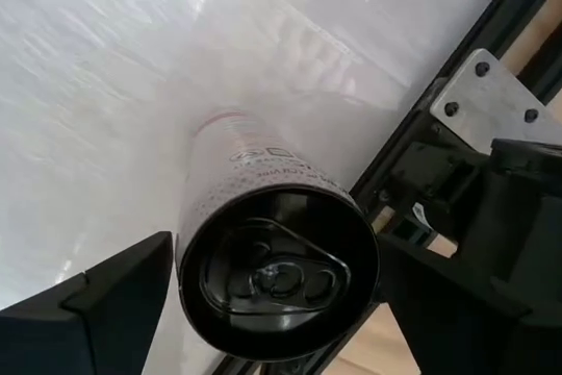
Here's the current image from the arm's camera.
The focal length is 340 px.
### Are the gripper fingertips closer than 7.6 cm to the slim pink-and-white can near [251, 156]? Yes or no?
yes

